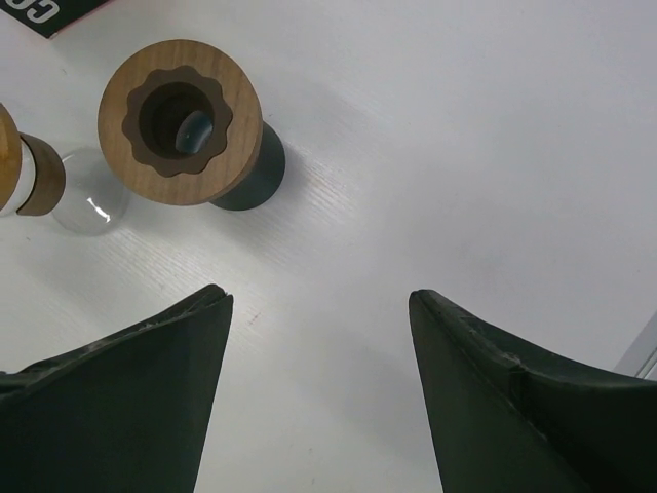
Operator: What forward distance along the tool axis separates the fingertips from the round wooden collar at (179, 77)? Reply in plain English.
Robot: About 14.8 cm, forward only.
Operator: Tell me the sideways distance I'd have to cover to line up with the round wooden collar at (179, 77). Reply in plain English.
Robot: Probably 8.6 cm to the left.
